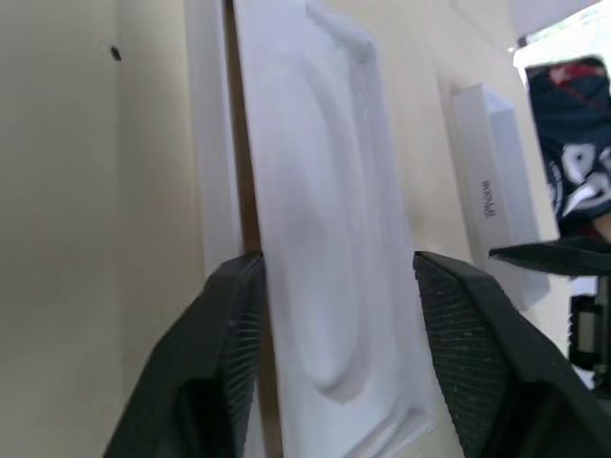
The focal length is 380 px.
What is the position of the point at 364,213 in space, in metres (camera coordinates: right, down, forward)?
(0.025, -0.007, 0.159)

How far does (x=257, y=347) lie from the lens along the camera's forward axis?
0.089m

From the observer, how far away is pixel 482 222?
306 mm

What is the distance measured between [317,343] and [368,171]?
0.083 meters

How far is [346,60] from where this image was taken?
17.2cm

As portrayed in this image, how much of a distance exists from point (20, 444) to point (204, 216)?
68 mm

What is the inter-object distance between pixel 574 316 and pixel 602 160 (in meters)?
0.925

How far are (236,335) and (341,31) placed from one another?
149 mm

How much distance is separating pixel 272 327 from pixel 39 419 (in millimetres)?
57

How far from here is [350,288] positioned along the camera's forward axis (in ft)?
0.466

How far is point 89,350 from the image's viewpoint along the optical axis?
0.096 metres

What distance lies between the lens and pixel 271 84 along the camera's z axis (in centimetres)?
12.7

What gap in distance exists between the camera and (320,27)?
0.527 ft

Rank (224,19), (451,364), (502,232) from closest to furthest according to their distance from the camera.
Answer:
(451,364) < (224,19) < (502,232)

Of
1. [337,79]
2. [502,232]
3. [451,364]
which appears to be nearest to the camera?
[451,364]

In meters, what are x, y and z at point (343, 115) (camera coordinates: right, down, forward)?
(0.016, -0.050, 0.163)

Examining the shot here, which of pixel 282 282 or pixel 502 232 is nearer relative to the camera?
pixel 282 282

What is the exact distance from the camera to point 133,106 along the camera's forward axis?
0.378ft

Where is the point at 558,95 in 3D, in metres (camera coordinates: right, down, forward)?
(0.635, -0.339, 0.932)

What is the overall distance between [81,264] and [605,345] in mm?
223

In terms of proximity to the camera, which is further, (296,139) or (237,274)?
(296,139)

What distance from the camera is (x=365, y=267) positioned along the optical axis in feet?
0.498
